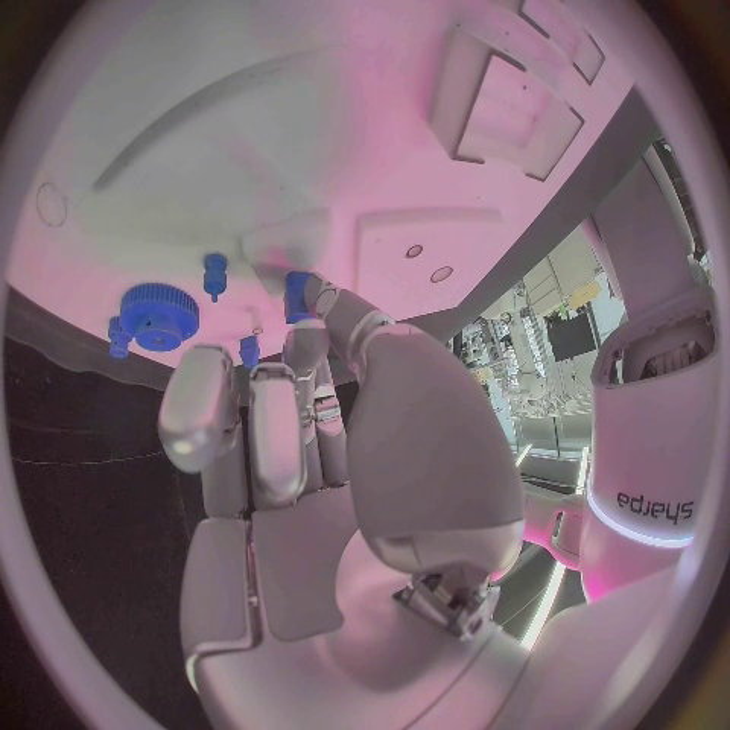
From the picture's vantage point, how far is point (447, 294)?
0.224m

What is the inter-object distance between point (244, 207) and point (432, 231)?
0.372 ft

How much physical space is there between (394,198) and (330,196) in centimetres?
3.6

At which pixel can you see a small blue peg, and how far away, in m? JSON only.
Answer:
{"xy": [213, 269], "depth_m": 0.094}

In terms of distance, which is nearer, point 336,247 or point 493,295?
point 336,247

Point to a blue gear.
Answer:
(152, 315)

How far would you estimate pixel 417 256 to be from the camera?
14.2 cm

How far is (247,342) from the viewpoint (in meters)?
0.192

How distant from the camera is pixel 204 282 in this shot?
0.093 m

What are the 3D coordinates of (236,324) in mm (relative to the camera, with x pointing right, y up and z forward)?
(-111, 29, 166)

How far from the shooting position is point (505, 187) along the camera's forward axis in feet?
0.318

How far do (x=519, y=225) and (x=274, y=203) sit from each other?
19.7 centimetres

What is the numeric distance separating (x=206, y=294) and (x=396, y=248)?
136 millimetres

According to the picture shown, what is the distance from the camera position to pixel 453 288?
0.212 metres

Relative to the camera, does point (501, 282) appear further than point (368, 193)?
Yes

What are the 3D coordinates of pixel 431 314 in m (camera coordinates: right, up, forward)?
(0.107, 0.060, 0.288)

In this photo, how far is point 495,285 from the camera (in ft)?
0.830

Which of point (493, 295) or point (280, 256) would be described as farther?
point (493, 295)

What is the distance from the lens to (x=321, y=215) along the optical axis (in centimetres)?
9.7
